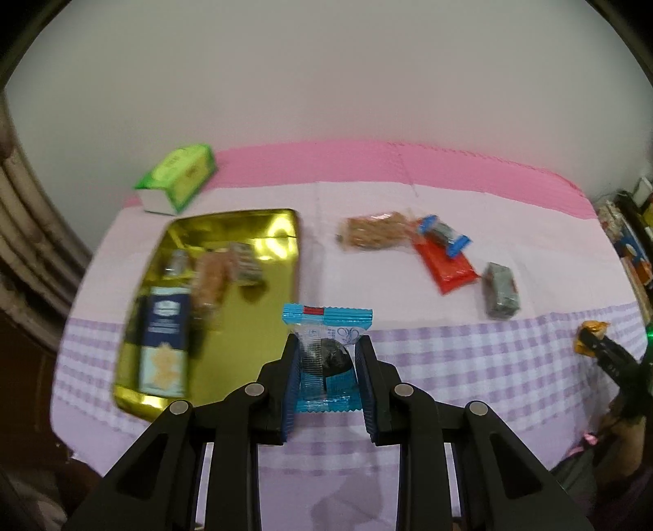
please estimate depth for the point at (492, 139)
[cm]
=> Roughly 42 cm
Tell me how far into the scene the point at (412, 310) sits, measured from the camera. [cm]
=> Roughly 25 cm
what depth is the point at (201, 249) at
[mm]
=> Roughly 295 mm
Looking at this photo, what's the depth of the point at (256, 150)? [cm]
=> Roughly 45 cm
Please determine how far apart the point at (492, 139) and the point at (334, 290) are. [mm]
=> Roughly 517 mm
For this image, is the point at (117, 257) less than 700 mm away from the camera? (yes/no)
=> Yes
